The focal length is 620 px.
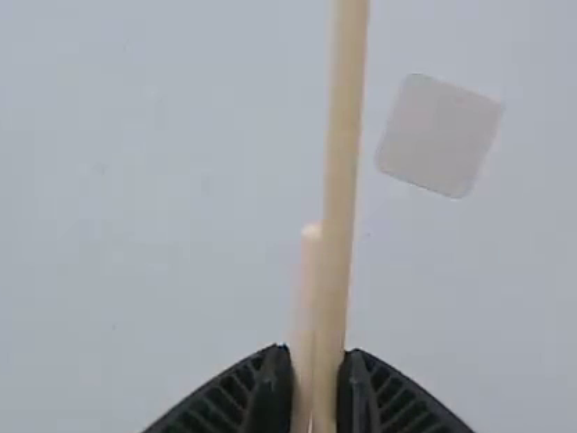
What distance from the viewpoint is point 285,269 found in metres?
0.399

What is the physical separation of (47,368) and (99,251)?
97mm

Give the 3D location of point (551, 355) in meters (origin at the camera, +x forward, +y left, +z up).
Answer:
(0.373, -0.163, -0.087)

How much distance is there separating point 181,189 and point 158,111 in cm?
4.9

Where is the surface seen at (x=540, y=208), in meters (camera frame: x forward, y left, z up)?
(0.353, -0.147, 0.005)

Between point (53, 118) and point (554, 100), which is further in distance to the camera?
point (53, 118)

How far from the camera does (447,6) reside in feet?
1.119

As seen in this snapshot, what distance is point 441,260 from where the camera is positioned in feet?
1.230

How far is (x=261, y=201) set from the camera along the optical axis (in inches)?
15.46

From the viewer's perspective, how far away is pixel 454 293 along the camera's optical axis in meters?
0.378

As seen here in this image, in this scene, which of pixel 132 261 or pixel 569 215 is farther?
pixel 132 261

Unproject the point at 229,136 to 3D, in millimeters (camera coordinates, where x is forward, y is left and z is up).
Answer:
(388, 35, 48)

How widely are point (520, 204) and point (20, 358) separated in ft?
1.159

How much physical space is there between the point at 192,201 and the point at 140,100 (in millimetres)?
68

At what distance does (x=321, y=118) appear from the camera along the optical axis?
0.369 meters

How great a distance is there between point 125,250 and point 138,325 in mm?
52

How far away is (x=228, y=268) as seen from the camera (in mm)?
408

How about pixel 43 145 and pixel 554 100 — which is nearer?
pixel 554 100

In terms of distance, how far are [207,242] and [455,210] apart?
0.158 m

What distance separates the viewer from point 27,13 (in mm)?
396

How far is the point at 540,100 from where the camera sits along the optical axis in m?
0.340
